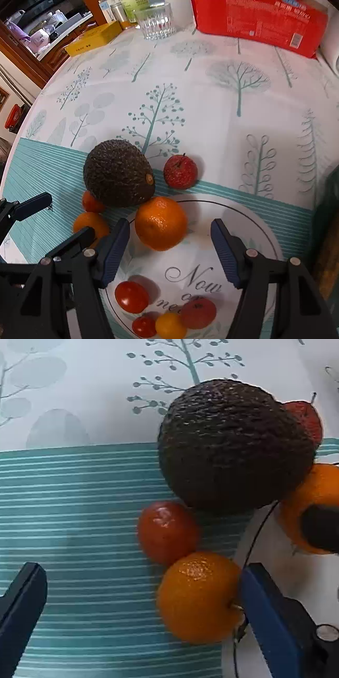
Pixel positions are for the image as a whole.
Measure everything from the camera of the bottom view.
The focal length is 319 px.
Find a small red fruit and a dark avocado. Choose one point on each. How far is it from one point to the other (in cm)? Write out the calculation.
Small red fruit: pixel (167, 531), depth: about 13.5 cm
Dark avocado: pixel (237, 445), depth: about 11.4 cm
Difference in the image plane: about 4.2 cm
Depth difference = 13.5 - 11.4 = 2.1 cm
Straight-line distance = sqrt(difference in the image plane^2 + depth difference^2) = sqrt(4.2^2 + 2.1^2) = 4.7 cm
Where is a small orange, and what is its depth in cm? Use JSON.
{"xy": [201, 598], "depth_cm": 11.3}
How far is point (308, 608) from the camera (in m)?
0.145
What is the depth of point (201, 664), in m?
0.135
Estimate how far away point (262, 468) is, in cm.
11.6
